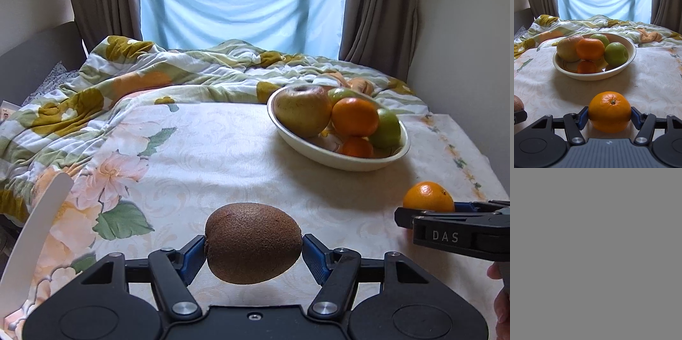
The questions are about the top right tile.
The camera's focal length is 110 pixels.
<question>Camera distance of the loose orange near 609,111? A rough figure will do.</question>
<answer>107 mm.</answer>
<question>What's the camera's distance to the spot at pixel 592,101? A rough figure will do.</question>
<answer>125 mm.</answer>
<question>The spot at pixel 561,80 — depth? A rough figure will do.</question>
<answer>227 mm.</answer>
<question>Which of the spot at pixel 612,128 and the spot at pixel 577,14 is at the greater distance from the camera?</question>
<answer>The spot at pixel 577,14.</answer>
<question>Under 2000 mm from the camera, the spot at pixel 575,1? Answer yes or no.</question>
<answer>Yes.</answer>
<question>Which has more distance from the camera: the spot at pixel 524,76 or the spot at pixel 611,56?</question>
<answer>The spot at pixel 524,76.</answer>
